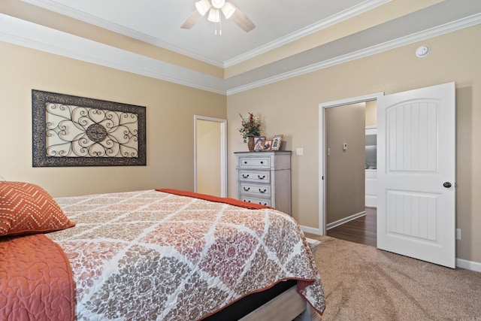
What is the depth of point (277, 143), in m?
4.062
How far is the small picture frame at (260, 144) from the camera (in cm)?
426.2
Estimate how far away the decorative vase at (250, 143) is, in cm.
432.0
